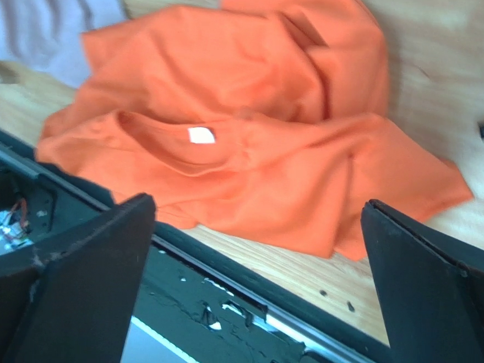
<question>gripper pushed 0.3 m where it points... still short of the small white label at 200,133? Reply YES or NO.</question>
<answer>NO</answer>
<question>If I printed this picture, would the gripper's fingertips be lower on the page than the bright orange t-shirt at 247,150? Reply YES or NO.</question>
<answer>YES.</answer>
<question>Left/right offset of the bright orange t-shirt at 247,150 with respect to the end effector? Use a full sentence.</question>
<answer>Taken left-right from the claw, the bright orange t-shirt is located 0.009 m left.</answer>
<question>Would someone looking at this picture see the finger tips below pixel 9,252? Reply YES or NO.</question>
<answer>NO.</answer>
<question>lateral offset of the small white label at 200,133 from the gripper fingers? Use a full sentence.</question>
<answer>Laterally, the small white label at 200,133 lies away from the gripper tips by 0.059 m left.</answer>
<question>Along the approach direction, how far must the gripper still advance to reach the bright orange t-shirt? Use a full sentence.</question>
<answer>The approach depth from the fingertips to the bright orange t-shirt is about 0.114 m.</answer>
